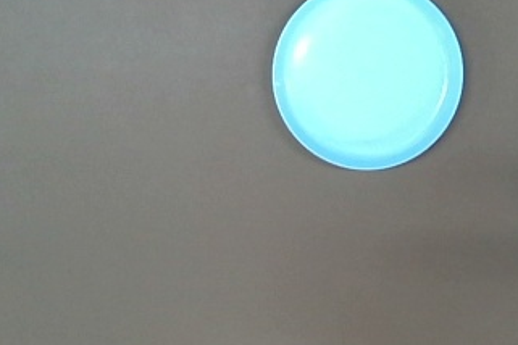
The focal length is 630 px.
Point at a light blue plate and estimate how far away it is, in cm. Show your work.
Position in the image: (367, 68)
Endpoints: (273, 74), (462, 74)
Size in the image = 462 - 273 = 189 px
True size: about 18.5 cm
Distance = focal length * true size / size in the image = 630 * 18.5 / 189 = 61.7 cm
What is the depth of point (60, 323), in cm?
67.3
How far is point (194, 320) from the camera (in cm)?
66.9
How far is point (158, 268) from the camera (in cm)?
66.3
